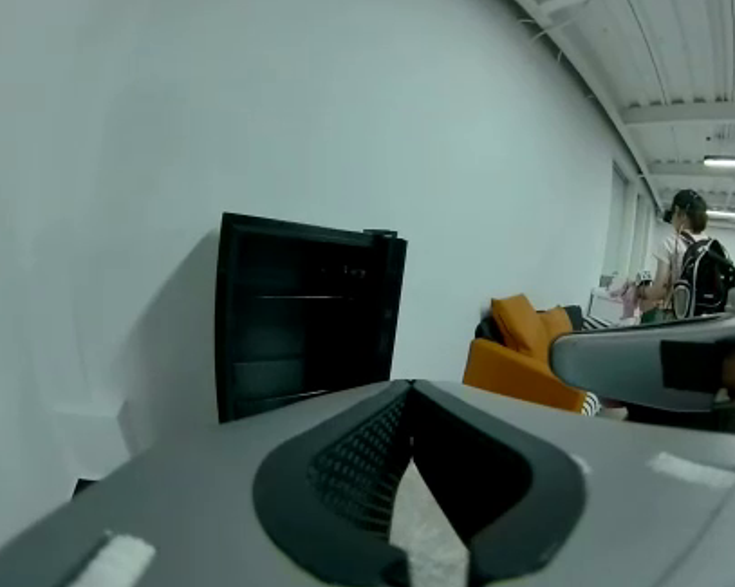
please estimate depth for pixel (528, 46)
1.195 m
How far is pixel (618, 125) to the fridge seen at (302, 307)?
3.650 m
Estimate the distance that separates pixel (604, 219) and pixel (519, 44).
2.160 m
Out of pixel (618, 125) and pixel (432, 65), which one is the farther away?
pixel (618, 125)
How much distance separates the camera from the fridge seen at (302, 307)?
0.908 m
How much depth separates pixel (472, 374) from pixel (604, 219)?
0.758 m
